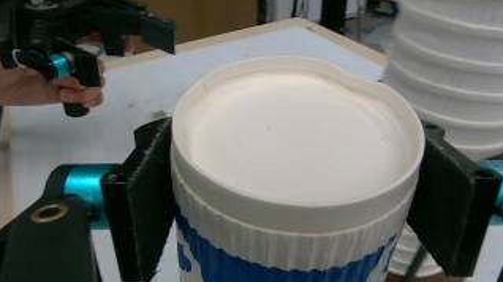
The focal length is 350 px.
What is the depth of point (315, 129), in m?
0.083
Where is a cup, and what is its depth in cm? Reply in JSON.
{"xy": [298, 135], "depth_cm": 8.1}
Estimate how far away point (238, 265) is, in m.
0.073
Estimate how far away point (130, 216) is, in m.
0.072
